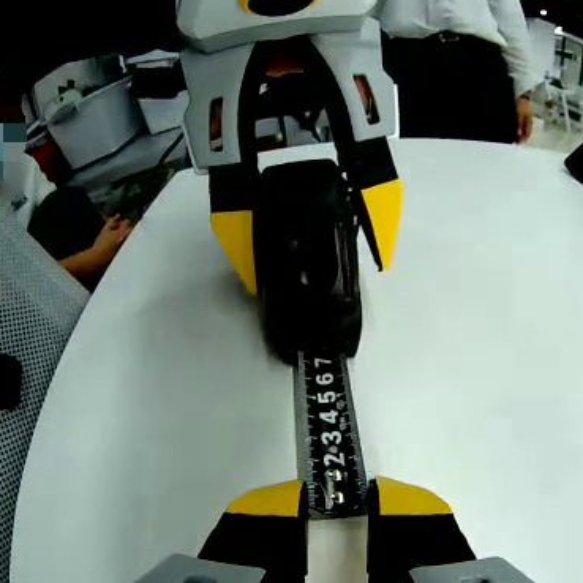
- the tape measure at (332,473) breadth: 24 millimeters
